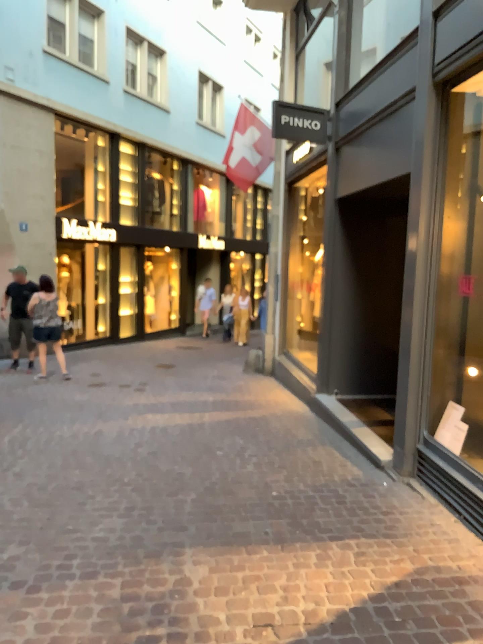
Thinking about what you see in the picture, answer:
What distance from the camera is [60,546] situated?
9.32 feet

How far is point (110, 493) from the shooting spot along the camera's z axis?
3.61 metres

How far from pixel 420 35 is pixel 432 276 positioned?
5.55 feet

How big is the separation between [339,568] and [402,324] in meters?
1.99

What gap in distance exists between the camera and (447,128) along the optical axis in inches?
148

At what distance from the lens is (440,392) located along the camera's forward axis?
3979 mm

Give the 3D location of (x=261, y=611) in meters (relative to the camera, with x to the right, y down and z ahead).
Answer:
(0.09, 1.23, 2.26)

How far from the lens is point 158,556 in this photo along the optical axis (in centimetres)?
273

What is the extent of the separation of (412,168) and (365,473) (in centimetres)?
227

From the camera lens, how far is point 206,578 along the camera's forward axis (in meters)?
2.52

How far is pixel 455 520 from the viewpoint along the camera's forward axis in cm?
322

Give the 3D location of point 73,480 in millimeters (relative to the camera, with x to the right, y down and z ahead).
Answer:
(-1184, 1170, 3836)

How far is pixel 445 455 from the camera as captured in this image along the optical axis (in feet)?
11.8

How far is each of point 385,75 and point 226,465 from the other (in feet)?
11.6

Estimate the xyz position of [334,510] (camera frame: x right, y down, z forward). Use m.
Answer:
(0.58, 1.20, 3.34)

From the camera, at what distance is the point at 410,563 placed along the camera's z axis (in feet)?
8.77

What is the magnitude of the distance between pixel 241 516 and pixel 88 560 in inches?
37.7
